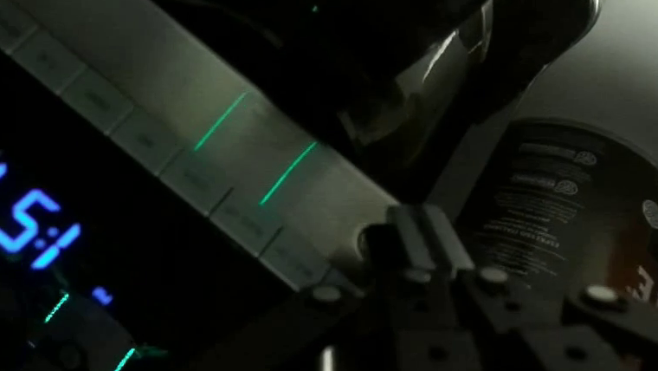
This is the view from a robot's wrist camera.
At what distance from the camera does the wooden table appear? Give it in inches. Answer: I can't tell, because I don't see any wooden table.
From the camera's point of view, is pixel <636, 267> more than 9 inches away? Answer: Yes.
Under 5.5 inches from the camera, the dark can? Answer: No.
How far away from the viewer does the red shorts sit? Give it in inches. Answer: This photo doesn't show any red shorts.
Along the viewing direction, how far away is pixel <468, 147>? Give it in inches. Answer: Approx. 10.8 inches.
